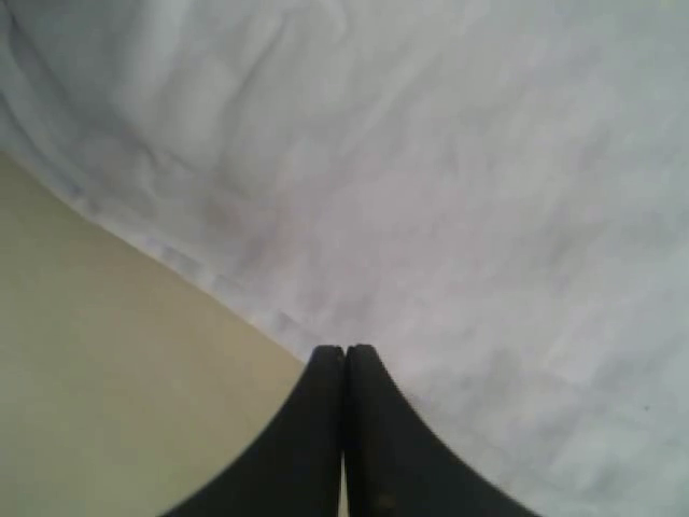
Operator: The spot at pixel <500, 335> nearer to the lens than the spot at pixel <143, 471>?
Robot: yep
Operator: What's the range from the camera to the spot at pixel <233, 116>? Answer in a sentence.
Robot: I'd say 16.7 centimetres.
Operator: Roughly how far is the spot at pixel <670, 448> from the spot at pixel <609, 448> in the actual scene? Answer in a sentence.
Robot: It's about 1.5 centimetres.
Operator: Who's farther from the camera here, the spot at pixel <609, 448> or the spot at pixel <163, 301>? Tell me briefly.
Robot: The spot at pixel <163, 301>, I'd say.
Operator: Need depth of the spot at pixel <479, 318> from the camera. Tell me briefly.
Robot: Looks like 15.5 centimetres.
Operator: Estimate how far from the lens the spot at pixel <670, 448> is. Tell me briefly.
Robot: Close to 14.0 centimetres.
